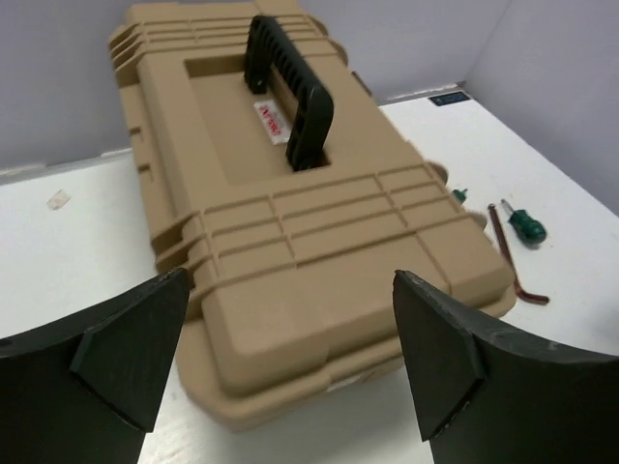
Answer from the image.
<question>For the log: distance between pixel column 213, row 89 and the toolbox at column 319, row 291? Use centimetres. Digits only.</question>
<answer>23.8</answer>
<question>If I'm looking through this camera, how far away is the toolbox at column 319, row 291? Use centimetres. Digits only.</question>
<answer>22.4</answer>
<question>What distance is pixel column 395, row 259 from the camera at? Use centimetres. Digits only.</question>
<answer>24.5</answer>
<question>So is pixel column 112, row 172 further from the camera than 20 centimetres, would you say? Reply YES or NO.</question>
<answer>YES</answer>
